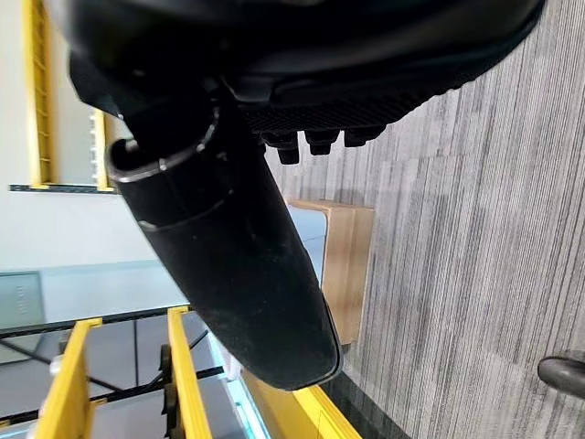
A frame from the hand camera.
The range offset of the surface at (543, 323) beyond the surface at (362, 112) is 19.0 inches.
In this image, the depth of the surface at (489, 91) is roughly 25.2 inches.
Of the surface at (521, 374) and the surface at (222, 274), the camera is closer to the surface at (222, 274).
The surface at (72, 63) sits 2.0 inches from the camera.
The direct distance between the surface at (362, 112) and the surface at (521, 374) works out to 30.8 inches.
